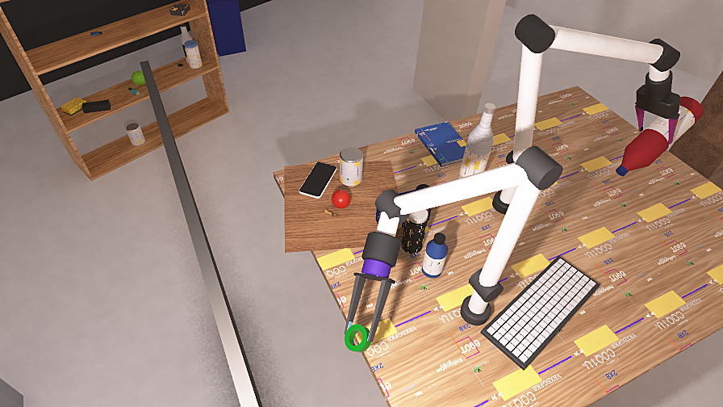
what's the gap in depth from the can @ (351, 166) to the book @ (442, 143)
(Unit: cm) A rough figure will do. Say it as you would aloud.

Twenty-two centimetres

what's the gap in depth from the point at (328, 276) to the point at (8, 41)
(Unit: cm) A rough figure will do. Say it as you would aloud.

Seventy-three centimetres

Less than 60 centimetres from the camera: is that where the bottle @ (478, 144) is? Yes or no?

No

